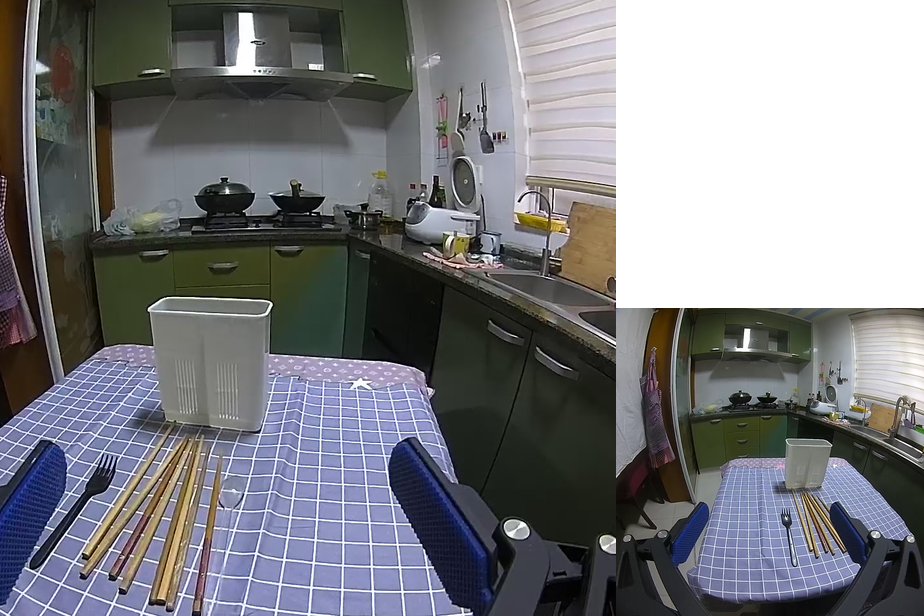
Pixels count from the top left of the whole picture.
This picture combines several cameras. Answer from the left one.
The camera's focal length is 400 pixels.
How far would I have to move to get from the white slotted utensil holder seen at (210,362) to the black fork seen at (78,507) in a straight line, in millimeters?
226

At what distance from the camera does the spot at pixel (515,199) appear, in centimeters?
150.0

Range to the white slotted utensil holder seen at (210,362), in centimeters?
45.6

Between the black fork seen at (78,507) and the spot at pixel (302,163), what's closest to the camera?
black fork seen at (78,507)

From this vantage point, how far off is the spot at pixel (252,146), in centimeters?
226.2

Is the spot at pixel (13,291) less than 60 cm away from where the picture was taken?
No.

